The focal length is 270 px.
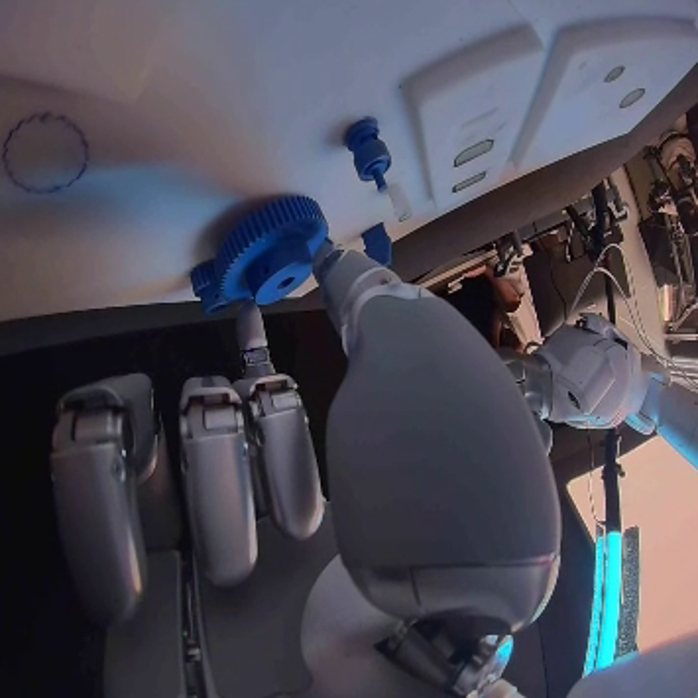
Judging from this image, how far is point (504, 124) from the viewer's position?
100mm

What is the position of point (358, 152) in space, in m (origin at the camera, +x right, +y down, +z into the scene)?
(0.005, -0.059, 0.089)

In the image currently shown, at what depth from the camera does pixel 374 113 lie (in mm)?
83

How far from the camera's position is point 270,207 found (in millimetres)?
107

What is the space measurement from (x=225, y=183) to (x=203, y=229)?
0.025 meters

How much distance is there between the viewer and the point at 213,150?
0.220 ft

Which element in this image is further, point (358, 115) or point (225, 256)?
point (225, 256)

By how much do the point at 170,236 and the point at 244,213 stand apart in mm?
34

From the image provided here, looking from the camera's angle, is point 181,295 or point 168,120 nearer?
point 168,120

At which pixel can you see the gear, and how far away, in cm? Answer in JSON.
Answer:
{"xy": [266, 252], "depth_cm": 11.7}

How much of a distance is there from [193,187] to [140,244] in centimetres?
3.3

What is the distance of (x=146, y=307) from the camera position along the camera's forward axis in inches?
5.20

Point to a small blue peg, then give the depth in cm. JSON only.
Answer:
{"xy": [368, 142], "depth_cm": 8.7}

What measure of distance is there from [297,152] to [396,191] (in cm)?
7.2

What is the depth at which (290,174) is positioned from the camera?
3.82 inches

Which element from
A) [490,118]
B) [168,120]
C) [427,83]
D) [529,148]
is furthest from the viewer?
[529,148]

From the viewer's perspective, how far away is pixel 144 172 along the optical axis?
2.26 inches

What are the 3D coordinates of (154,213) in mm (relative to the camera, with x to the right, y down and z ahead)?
(-70, -40, 75)

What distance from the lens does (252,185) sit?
92mm
